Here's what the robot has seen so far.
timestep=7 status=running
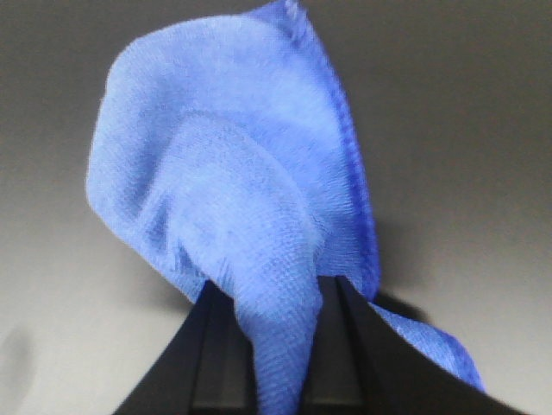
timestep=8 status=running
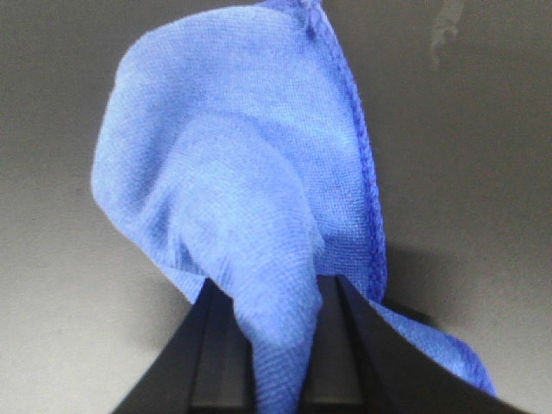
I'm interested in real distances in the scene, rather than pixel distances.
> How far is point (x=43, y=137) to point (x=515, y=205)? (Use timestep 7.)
18 cm
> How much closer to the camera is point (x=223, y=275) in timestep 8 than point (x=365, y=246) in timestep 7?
5 cm
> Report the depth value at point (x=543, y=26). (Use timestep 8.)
17 cm
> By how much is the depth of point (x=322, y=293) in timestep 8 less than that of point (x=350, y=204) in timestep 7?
5 cm
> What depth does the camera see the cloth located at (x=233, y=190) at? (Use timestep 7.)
11 cm
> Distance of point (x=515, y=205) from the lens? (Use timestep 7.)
17 cm
